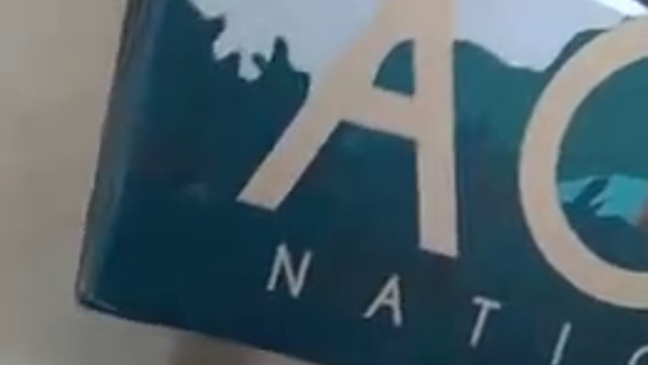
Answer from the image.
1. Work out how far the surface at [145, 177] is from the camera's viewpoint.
7.1 cm.
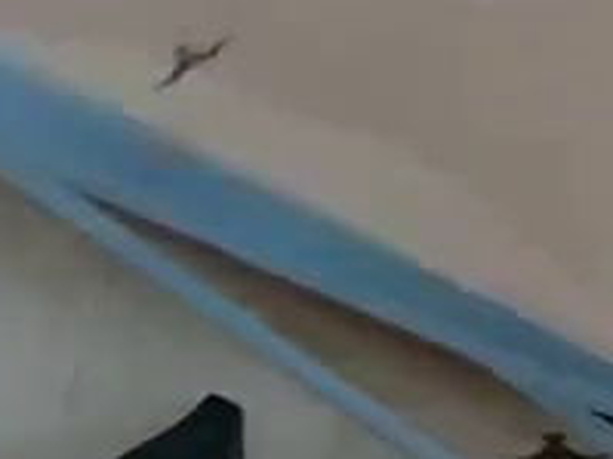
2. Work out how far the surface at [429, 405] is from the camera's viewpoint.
11.0 cm.
